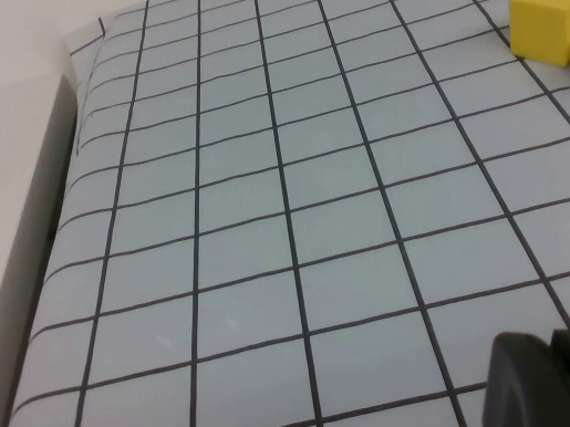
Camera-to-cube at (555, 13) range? 0.352 m
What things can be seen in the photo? A white surface with a dark grid pattern, a yellow block-like object, a dark gripper part and a pale edge or wall on the left are in view.
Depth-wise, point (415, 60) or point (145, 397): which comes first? point (145, 397)
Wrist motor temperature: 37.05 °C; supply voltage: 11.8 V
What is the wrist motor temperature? The wrist motor temperature is 37.05 °C.
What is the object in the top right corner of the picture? It is a yellow block-like object, partly cut off by the edge of the picture.
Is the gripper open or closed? It can't be told for sure, because only a dark part of the gripper shows at the edge of the picture.
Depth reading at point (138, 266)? 0.356 m
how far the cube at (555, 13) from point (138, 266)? 0.254 m
